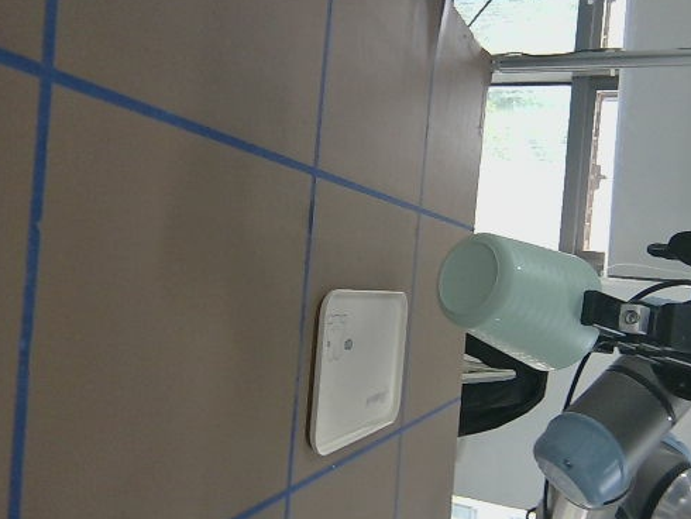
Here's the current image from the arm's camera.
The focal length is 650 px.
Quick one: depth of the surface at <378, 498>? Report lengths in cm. About 112 centimetres
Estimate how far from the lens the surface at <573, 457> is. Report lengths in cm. About 60 centimetres
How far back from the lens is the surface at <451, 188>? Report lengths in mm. About 1328 millimetres
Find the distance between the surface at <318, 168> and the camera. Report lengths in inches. About 32 inches
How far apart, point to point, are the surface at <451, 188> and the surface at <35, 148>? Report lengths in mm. About 970 millimetres
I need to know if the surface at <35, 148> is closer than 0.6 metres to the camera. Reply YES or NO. YES
